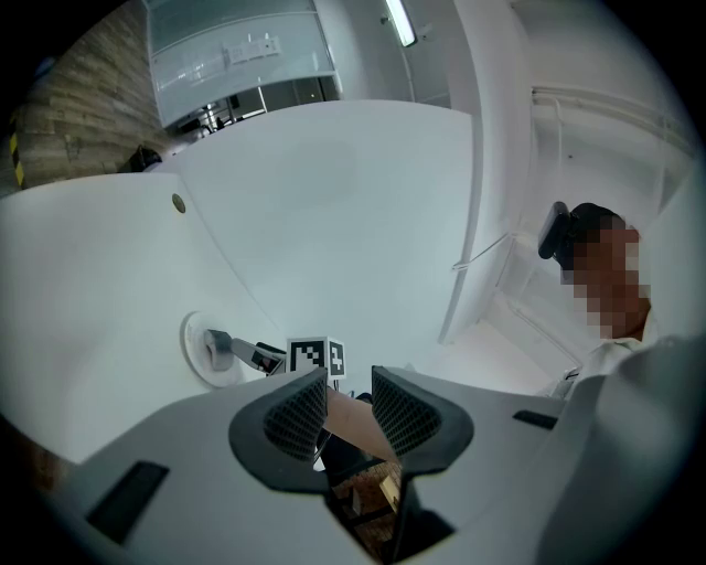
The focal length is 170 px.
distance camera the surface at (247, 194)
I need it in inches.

18.1 in

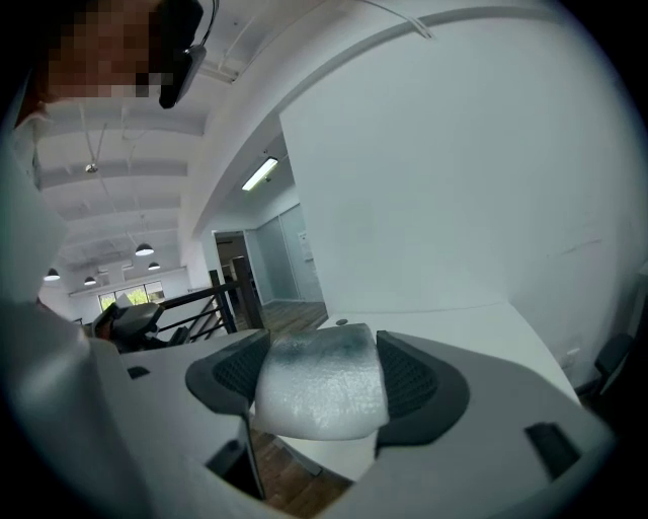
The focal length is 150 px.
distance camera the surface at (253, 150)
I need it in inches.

46.3 in

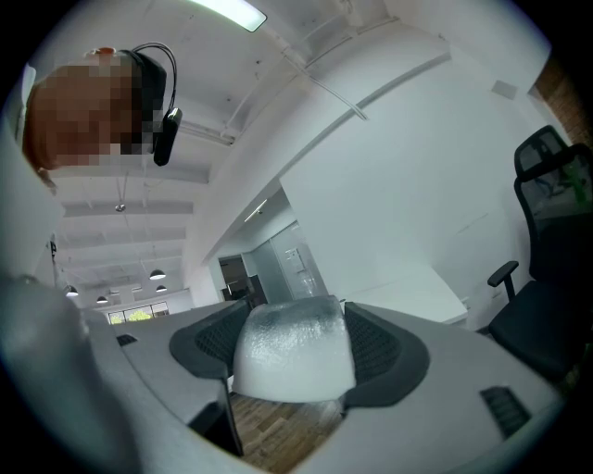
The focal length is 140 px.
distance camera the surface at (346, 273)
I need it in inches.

46.1 in

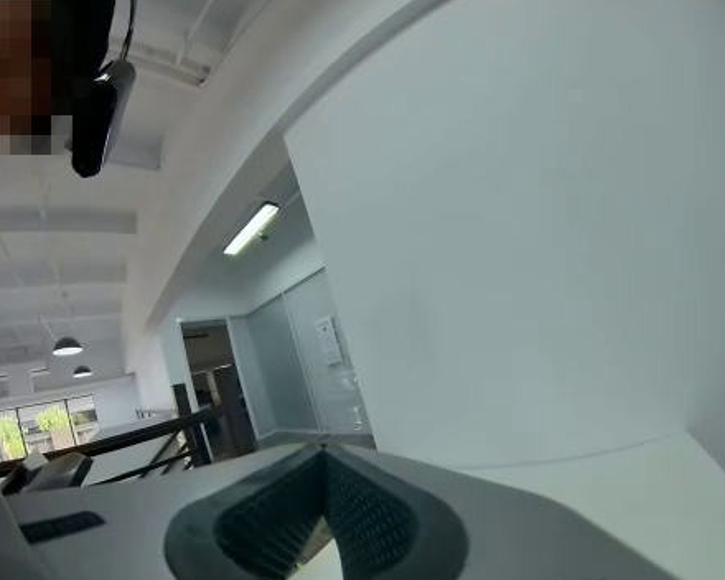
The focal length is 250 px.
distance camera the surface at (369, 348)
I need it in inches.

31.0 in

